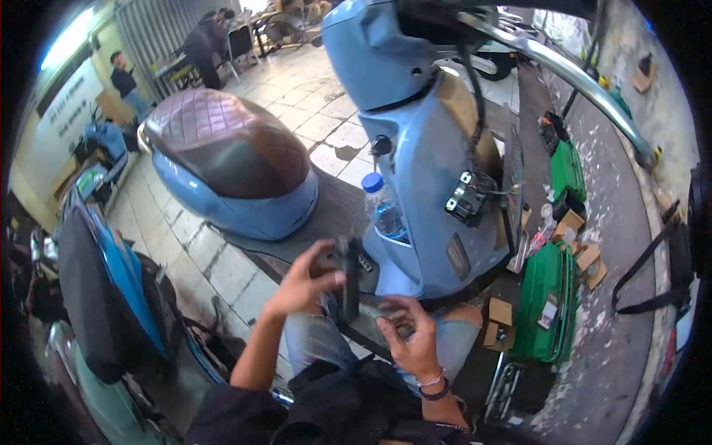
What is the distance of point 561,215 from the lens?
3.375 feet

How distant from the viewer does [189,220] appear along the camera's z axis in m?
1.368

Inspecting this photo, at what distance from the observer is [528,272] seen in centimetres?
90.0

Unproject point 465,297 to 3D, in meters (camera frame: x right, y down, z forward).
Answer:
(0.505, 0.362, 0.937)

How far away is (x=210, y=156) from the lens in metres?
0.529

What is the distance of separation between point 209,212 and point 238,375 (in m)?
0.547

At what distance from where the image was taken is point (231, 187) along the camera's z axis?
0.585 metres

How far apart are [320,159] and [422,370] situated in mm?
1437

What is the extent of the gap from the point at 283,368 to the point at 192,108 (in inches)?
44.37

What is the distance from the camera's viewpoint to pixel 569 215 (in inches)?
38.72

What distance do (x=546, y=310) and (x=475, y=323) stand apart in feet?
1.980

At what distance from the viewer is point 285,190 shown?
636 mm

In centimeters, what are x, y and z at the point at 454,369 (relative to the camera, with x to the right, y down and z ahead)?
(23.9, 36.6, 43.5)

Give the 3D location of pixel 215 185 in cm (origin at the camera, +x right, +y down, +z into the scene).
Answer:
(-42.0, -10.1, 57.6)

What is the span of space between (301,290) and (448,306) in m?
0.436

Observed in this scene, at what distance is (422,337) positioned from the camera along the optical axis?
29.8 centimetres

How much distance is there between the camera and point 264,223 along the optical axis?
0.692 meters
